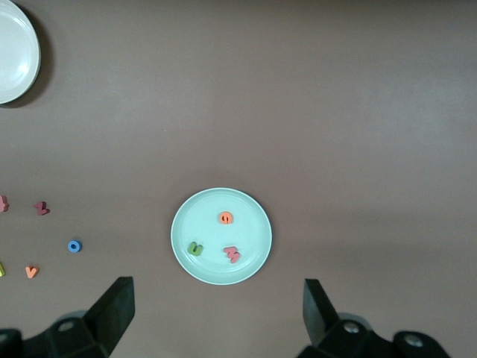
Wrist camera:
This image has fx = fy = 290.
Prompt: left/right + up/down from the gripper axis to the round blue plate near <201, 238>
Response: left: 0.06 m, then down: 0.11 m

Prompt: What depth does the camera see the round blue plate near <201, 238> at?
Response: roughly 0.59 m

